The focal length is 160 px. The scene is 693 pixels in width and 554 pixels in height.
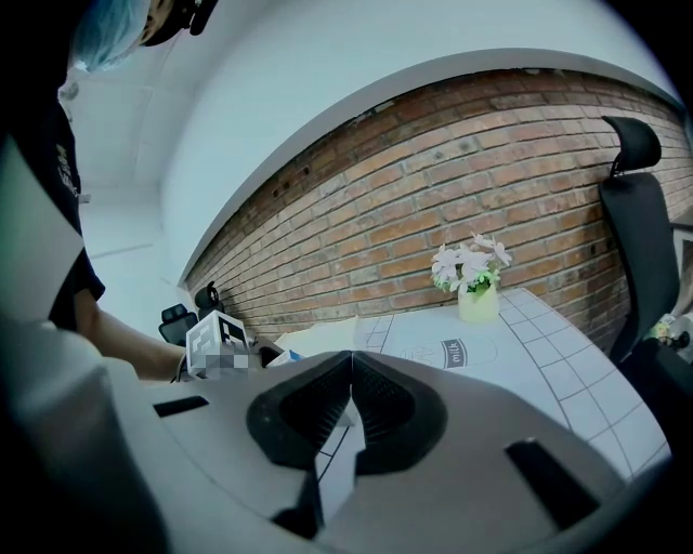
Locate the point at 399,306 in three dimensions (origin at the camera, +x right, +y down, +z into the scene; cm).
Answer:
(17.3, 11.9, 55.7)

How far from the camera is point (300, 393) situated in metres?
0.062

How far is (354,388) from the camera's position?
0.098m

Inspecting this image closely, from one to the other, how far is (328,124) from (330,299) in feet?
2.121

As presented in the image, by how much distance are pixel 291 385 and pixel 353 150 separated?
642mm

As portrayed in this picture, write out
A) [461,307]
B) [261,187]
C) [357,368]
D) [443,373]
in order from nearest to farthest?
1. [443,373]
2. [357,368]
3. [461,307]
4. [261,187]

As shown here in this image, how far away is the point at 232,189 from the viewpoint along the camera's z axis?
60.6cm

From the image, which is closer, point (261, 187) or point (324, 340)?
point (324, 340)

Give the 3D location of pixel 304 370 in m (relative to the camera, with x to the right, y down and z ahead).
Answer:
(-0.024, 0.052, 0.078)

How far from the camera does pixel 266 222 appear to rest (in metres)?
0.741

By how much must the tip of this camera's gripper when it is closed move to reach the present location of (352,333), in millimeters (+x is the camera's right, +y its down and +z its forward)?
(13, 84, 249)

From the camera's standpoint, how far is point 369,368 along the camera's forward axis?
85mm

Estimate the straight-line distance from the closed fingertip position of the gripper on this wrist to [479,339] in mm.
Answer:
341

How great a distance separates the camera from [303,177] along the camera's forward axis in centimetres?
59.8

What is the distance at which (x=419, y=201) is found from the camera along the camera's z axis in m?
0.452

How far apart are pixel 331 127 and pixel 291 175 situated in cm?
26.8

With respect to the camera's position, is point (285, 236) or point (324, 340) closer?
point (324, 340)

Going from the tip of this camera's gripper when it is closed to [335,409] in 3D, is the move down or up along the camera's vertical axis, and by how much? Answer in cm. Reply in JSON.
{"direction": "down", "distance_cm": 3.4}

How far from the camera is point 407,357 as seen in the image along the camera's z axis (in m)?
0.325

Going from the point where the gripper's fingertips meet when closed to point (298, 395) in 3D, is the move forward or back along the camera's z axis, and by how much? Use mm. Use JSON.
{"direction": "back", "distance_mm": 46}

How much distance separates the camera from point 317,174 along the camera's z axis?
22.43 inches

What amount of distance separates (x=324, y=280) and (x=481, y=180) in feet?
2.124

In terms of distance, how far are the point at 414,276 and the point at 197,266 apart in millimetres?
2009

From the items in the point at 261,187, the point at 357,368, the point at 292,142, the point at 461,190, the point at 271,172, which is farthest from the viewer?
the point at 261,187

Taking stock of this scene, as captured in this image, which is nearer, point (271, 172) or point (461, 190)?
point (461, 190)

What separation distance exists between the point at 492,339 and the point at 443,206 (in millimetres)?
374

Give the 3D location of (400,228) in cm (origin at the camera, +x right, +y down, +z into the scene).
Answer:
(15.8, -14.0, 49.5)
